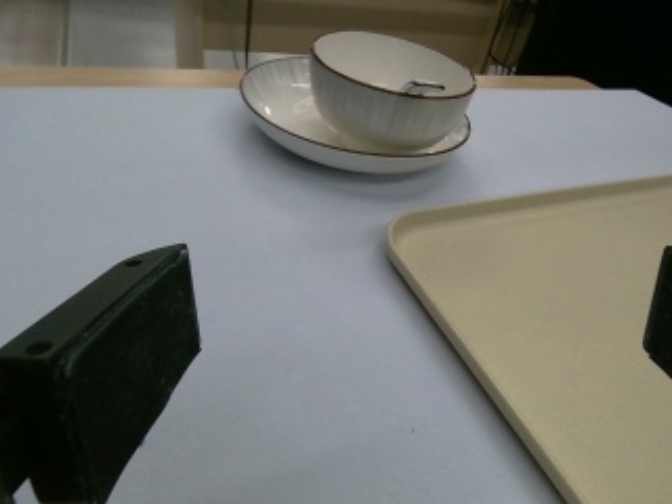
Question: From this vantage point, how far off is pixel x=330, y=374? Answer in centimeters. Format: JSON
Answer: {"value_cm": 19.8}

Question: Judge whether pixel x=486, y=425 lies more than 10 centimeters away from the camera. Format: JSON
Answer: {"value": true}

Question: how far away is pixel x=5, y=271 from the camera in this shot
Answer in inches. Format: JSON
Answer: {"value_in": 8.5}

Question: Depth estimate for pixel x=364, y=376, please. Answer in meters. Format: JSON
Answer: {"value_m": 0.199}

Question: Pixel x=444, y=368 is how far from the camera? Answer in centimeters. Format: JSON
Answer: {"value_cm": 20.8}

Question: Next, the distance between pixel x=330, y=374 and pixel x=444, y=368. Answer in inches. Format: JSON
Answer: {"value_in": 2.1}

